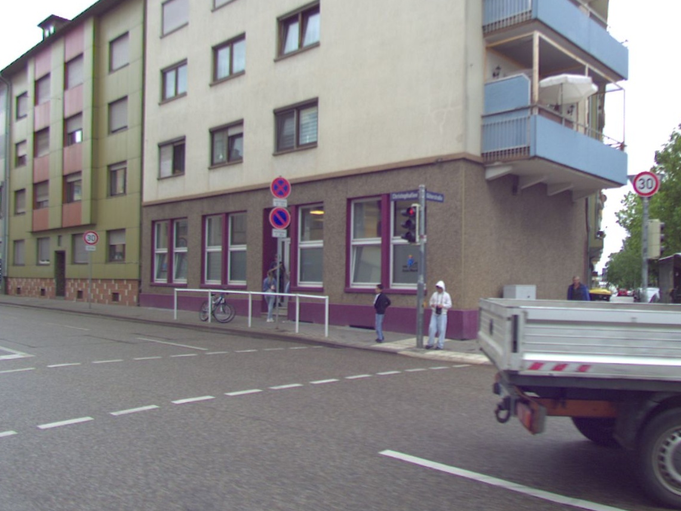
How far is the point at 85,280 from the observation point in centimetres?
3119

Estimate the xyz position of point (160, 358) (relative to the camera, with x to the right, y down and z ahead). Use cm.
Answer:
(-326, 184, 1129)

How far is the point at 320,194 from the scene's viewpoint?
60.6ft

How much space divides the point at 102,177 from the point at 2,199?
49.6ft

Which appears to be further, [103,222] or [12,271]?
[12,271]

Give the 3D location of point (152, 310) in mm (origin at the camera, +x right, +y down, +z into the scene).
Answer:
(-7695, 2228, 25432)

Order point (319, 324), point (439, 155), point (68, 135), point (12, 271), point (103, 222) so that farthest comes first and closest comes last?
point (12, 271)
point (68, 135)
point (103, 222)
point (319, 324)
point (439, 155)

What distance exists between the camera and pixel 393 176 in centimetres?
1627

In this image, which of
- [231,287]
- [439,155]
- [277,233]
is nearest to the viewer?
[439,155]

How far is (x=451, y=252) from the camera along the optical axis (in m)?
14.8

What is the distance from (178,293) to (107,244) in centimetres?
729

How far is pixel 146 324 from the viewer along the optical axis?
20960 millimetres

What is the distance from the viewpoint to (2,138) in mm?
41915

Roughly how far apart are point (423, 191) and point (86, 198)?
22556 mm

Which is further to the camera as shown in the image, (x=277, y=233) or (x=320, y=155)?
(x=320, y=155)

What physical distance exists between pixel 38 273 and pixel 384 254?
26.9m

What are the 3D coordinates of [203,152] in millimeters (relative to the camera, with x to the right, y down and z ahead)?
(-5180, -3824, 23529)

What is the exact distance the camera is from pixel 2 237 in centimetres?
4118

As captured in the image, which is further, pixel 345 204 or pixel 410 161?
pixel 345 204

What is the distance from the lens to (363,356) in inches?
494

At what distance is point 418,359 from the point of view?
12417mm

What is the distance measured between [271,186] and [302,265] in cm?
279

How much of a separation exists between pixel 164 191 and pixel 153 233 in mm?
1985
